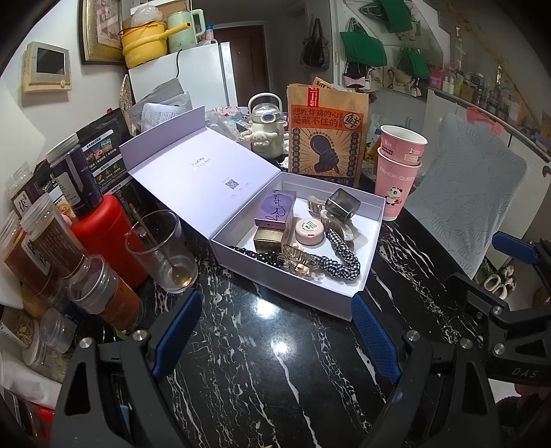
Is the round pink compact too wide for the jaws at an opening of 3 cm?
yes
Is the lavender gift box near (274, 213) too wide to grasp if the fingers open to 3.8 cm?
yes
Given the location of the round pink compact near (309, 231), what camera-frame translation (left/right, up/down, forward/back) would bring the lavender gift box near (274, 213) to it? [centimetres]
right by 5.6, down by 2.7 and forward by 1.3
